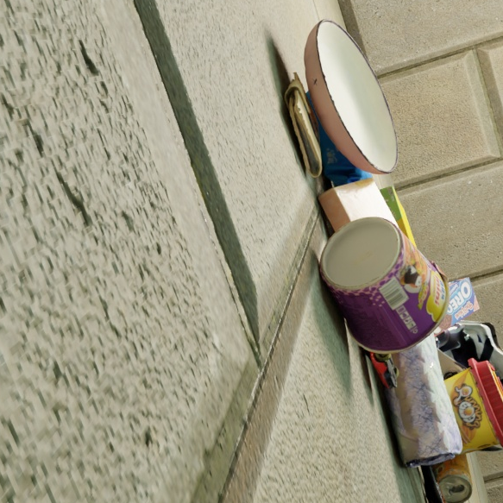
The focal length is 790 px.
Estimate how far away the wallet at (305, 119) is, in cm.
85.4
